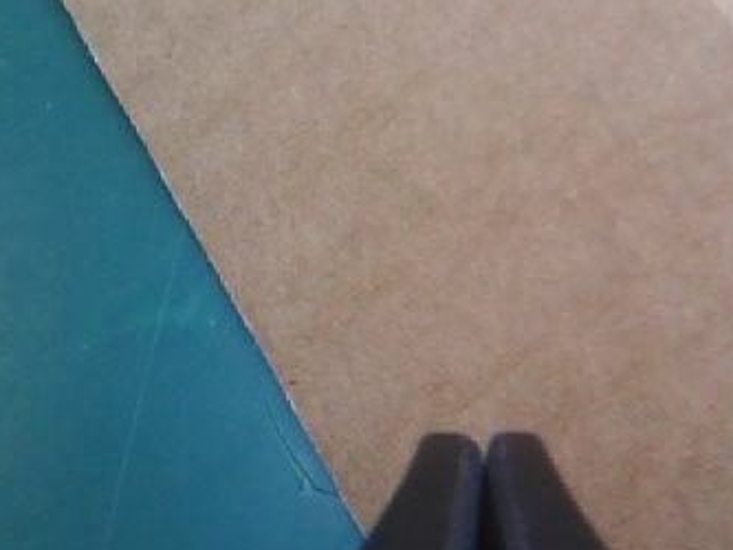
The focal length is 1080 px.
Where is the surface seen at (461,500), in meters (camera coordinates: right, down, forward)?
(0.009, 0.021, 0.101)

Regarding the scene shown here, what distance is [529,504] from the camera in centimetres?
10.0

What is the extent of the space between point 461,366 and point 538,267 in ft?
0.07

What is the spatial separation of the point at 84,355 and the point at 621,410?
9.7 cm

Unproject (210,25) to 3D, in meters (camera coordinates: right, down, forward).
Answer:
(-0.029, -0.046, 0.204)

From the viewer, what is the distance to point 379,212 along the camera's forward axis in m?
0.19

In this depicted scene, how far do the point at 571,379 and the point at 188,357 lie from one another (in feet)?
0.23

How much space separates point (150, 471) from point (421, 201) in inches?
2.67

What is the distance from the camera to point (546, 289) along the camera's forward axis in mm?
185

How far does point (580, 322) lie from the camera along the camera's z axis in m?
0.18

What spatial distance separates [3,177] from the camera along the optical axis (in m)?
0.21

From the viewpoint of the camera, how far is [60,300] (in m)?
0.21

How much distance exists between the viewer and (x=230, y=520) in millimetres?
196

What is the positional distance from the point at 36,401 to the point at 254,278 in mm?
46

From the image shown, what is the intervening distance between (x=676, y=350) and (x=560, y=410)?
0.02m

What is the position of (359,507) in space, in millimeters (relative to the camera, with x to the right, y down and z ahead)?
(-1, 40, 190)

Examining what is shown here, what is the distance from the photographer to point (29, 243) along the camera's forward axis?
20.9 cm

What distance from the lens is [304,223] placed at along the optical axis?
196 millimetres
